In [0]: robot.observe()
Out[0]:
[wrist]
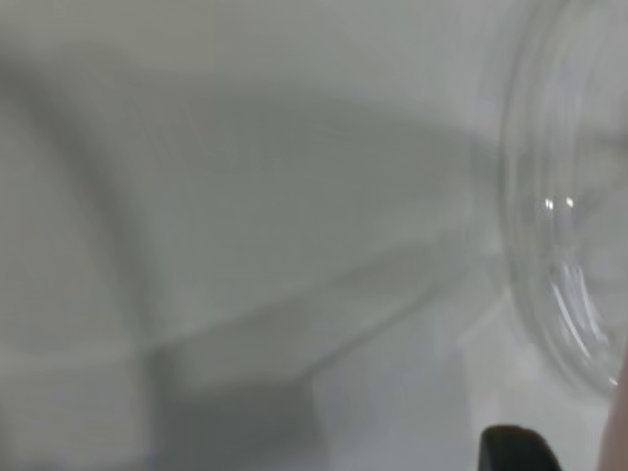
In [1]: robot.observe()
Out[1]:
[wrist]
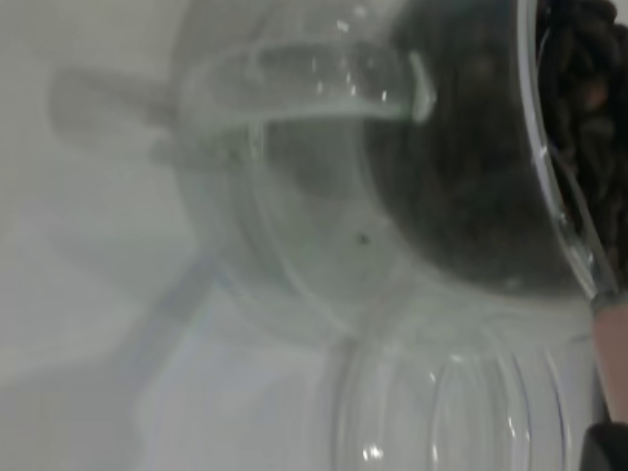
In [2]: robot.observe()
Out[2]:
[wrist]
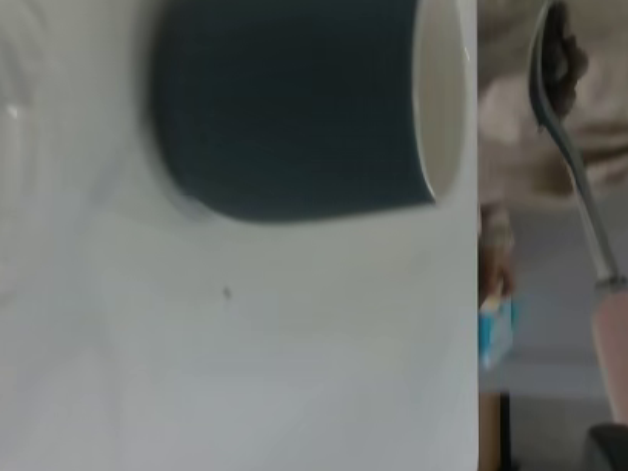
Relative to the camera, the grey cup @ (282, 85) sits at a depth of 11 in.
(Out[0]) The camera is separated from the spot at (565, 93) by 7 in.
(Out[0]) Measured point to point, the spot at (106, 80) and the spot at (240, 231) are 1 in apart.
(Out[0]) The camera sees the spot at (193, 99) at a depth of 5 in.
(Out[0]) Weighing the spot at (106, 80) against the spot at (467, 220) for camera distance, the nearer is the spot at (106, 80).
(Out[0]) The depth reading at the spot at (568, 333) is 7 in.
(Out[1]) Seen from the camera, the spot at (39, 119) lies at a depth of 7 in.
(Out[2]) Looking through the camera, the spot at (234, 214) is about 13 in away.
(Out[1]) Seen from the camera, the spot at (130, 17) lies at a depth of 8 in.
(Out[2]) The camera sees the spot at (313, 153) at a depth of 11 in.
